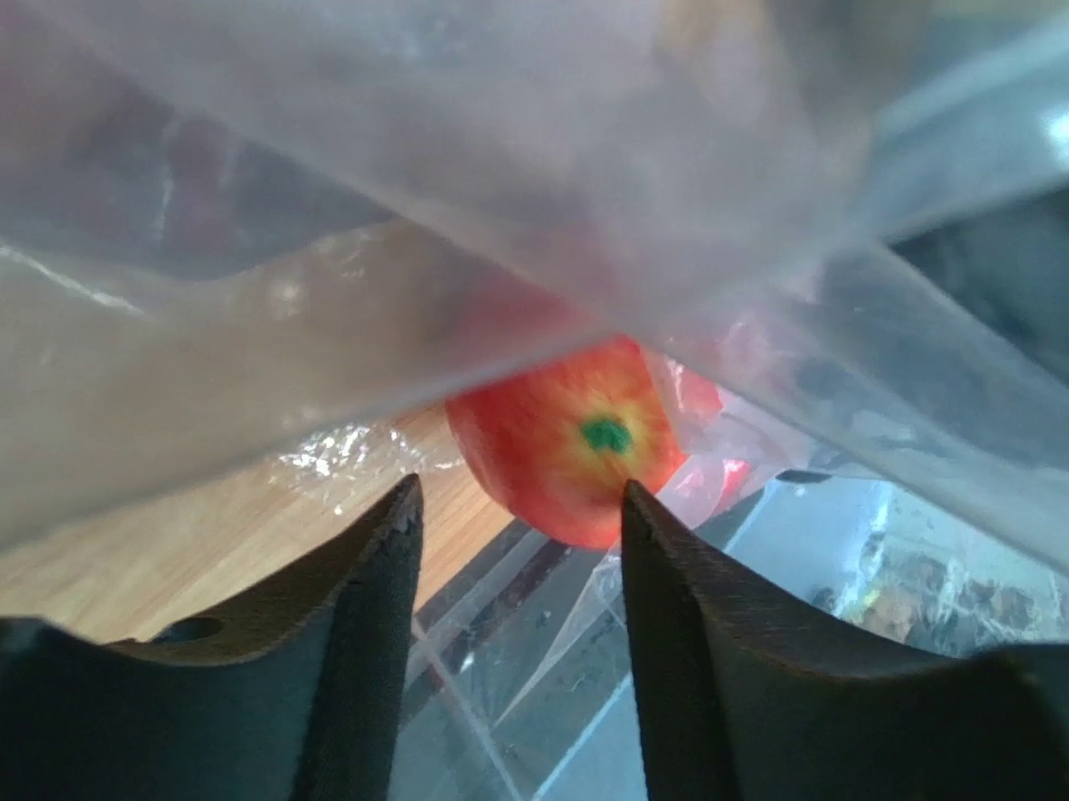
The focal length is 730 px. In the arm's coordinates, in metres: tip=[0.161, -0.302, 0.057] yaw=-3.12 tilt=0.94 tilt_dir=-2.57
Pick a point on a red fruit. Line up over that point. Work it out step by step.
Red fruit: at (561, 430)
Where the gripper would land: (520, 498)
Gap right in the picture ≈ 0.006 m
Gap up in the picture ≈ 0.015 m
Picture right, in the arm's axes = (cos(yaw), sin(yaw)) = (cos(-3.12), sin(-3.12)) = (-1.000, -0.022)
Picture up, in the arm's axes = (-sin(yaw), cos(yaw)) = (0.022, -1.000)
Move = gap right × picture right + gap up × picture up = 0.006 × (-1.000, -0.022) + 0.015 × (0.022, -1.000) = (-0.006, -0.015) m
New position = tip + move = (0.161, -0.302) + (-0.006, -0.015) = (0.155, -0.317) m
Distance to move = √((-0.006)² + (-0.015)²) = 0.016 m
Lined up before moving (within 0.02 m)? 0.016 < 0.02, so yes
